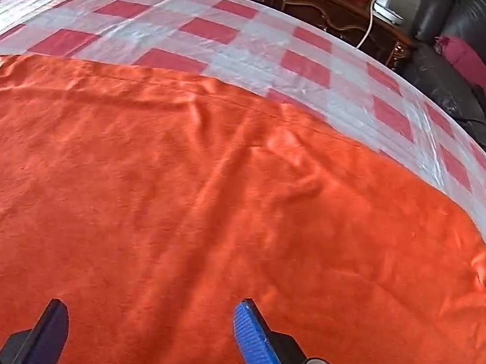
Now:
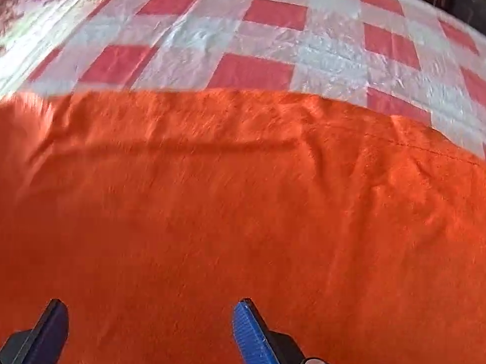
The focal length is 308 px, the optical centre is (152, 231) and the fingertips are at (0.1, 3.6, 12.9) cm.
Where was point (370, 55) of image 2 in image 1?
[282, 70]
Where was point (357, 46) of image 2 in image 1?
[272, 62]
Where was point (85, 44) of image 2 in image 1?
[43, 25]
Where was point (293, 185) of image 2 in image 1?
[177, 134]
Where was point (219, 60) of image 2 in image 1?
[145, 52]
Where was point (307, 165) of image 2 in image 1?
[192, 121]
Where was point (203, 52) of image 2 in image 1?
[135, 45]
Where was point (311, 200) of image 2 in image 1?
[190, 146]
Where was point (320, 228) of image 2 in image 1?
[194, 169]
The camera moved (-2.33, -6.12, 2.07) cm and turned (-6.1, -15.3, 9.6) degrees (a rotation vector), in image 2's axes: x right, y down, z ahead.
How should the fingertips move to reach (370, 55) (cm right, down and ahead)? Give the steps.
In image 1: (282, 70)
Lens distortion: too large to triangulate
Depth ≈ 17.5 cm
Right of the camera ≈ 18.0 cm
Down from the camera ≈ -14.6 cm
Offset = (right, down, depth) − fingertips = (18.0, -14.6, 17.5) − (0.1, 3.6, 12.9) = (17.9, -18.2, 4.6) cm
Between the fingers? no
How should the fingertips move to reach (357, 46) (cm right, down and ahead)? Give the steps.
In image 1: (272, 62)
Lens distortion: too large to triangulate
Depth ≈ 18.1 cm
Right of the camera ≈ 17.2 cm
Down from the camera ≈ -15.5 cm
Offset = (right, down, depth) − fingertips = (17.2, -15.5, 18.1) − (0.1, 3.6, 12.9) = (17.1, -19.1, 5.2) cm
Between the fingers? no
